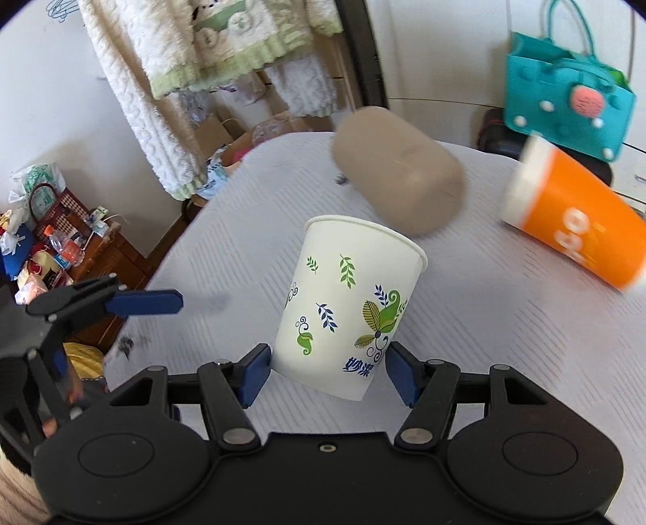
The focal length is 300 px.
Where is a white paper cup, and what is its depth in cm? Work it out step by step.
Position in the image: (357, 272)
Edges: (310, 386), (375, 223)
Size in pixels = sqrt((375 - 310)^2 + (386 - 223)^2) = 175 px
True size ≈ 7.0 cm
Distance from the camera = focal length * true size / size in pixels = 300 * 7.0 / 175 = 12.0 cm
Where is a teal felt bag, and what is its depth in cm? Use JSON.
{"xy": [544, 93], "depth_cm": 37.6}
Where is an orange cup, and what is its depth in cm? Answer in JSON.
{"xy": [555, 199], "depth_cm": 15.1}
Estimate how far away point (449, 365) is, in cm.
9.1
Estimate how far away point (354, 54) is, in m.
0.47
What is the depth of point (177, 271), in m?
0.29
